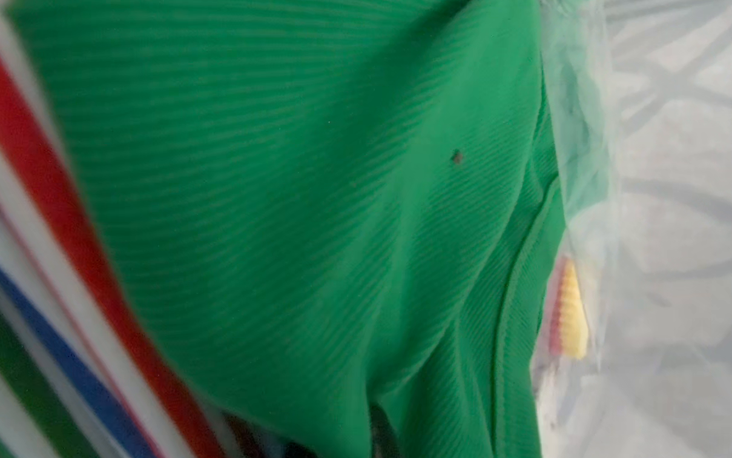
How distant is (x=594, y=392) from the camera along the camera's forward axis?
60.6 centimetres

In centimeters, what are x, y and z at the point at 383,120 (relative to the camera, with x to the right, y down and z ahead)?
(0.3, -1.9, 7.5)

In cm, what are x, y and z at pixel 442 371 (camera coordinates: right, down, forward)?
(2.0, 3.5, 11.5)

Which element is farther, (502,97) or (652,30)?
(652,30)

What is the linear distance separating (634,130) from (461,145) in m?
0.622

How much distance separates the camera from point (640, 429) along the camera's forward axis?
1.891 ft

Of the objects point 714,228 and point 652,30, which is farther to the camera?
point 652,30

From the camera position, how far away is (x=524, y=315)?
0.557 feet

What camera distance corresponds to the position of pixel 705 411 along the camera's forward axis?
0.544 metres

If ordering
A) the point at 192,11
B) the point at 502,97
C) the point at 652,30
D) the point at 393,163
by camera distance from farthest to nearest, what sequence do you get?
the point at 652,30 → the point at 502,97 → the point at 393,163 → the point at 192,11

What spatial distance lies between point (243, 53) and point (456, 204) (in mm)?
73

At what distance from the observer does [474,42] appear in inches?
3.67

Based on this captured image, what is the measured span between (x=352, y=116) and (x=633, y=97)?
68.4cm

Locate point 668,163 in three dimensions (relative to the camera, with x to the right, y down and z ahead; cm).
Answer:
(41.5, -8.7, 58.4)

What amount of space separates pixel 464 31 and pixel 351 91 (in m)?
0.034

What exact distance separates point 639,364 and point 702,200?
0.716 feet

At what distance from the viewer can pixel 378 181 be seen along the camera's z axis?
0.074 m

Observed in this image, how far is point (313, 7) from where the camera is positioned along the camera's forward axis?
6.4 centimetres

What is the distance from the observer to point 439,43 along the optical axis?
8.3 centimetres

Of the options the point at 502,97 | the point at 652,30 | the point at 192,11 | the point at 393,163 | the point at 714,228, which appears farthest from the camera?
the point at 652,30

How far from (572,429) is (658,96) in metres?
0.458

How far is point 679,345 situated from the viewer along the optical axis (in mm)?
561

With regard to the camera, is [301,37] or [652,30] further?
[652,30]
